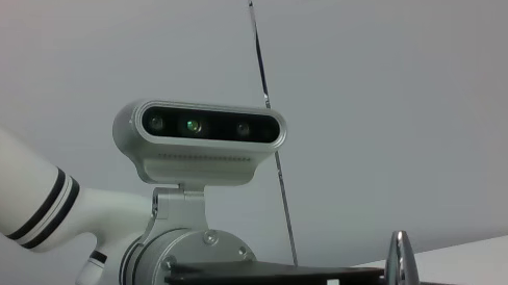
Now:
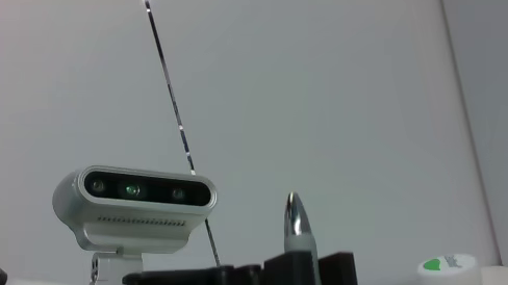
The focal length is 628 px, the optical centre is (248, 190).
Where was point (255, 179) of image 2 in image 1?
[331, 111]
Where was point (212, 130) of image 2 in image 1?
[292, 56]
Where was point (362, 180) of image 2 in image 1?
[445, 122]
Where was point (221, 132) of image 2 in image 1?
[301, 59]
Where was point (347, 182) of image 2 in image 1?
[428, 123]
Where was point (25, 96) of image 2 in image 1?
[105, 6]
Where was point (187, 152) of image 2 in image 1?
[264, 77]
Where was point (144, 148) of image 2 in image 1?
[220, 69]
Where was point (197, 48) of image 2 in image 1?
out of view
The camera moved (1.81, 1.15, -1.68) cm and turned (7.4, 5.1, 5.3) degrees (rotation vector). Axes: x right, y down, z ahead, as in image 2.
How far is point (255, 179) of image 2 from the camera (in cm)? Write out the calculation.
In image 1: (331, 111)
Lens distortion: small
With the camera's turn undone = (331, 111) rotated by (-7.4, -5.1, -5.3) degrees = (270, 188)
Parallax in x = 270 - 255 = 15 px
Pixels from centre = 270 - 248 = 22 px
Depth = (focal length × move right - pixels from centre × move ahead) / parallax = (628 × 1.81 - 22 × (-1.68)) / 15 = (1136.68 - (-36.96)) / 15 = 1173.64 / 15 = 78.2 cm
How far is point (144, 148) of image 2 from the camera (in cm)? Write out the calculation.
In image 1: (220, 69)
Lens distortion: small
With the camera's turn undone = (220, 69) rotated by (-7.4, -5.1, -5.3) degrees = (157, 156)
Parallax in x = 157 - 144 = 13 px
Pixels from centre = 157 - 248 = -91 px
Depth = (focal length × move right - pixels from centre × move ahead) / parallax = (628 × 1.81 - (-91) × (-1.68)) / 13 = (1136.68 - 152.88) / 13 = 983.8 / 13 = 75.7 cm
